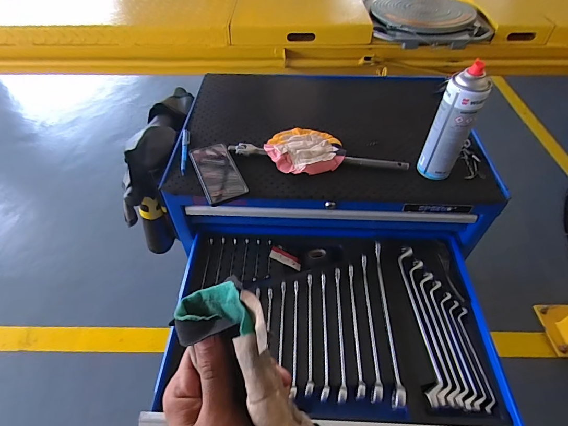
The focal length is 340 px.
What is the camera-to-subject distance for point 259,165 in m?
0.680

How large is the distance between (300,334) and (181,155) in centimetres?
42.8

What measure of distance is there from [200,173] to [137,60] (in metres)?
0.639

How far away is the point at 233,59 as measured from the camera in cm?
103.3

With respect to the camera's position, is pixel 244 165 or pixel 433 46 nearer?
pixel 244 165

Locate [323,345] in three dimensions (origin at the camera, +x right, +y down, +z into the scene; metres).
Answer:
(0.072, 0.238, 0.610)

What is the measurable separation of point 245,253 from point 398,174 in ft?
1.167

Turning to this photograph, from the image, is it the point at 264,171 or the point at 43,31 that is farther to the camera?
the point at 43,31

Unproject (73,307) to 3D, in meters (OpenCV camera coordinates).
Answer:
(-0.927, 0.417, 1.490)

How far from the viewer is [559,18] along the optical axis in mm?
1142

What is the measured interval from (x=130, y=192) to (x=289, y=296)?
0.384 meters

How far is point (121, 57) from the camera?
1.057m

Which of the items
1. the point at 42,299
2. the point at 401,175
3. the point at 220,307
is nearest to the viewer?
the point at 220,307

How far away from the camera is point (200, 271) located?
28.53 inches

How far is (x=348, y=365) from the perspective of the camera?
1.929 feet

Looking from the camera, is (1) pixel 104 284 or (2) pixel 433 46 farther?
(1) pixel 104 284

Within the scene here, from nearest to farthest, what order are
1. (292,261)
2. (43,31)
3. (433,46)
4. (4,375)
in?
(292,261)
(433,46)
(43,31)
(4,375)

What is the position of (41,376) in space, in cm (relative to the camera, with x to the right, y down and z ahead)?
(-91.7, 61.7, 128.2)

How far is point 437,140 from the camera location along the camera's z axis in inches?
23.39

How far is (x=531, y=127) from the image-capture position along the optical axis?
6.189 ft

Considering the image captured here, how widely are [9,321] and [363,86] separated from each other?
5.560ft

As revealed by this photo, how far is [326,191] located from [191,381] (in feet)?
1.475

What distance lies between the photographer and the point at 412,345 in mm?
605
